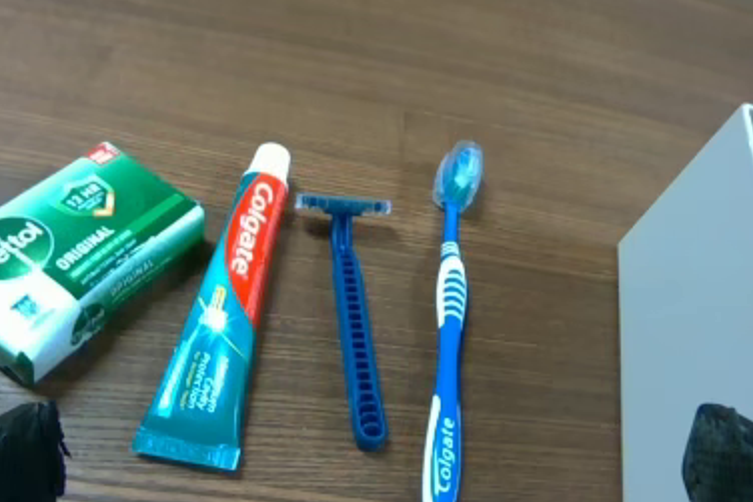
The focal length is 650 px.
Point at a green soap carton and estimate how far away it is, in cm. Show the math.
Location: (23, 283)
Opposite edges: (13, 200), (109, 315)
Span in the image = √((109 − 13)² + (315 − 200)²) = 150 px
Physical span ≈ 5.3 cm
Distance = focal length × physical span / span in the image = 650 × 5.3 / 150 = 23.0 cm
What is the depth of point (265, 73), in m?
0.369
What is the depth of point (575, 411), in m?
0.275
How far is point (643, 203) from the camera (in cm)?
38.7
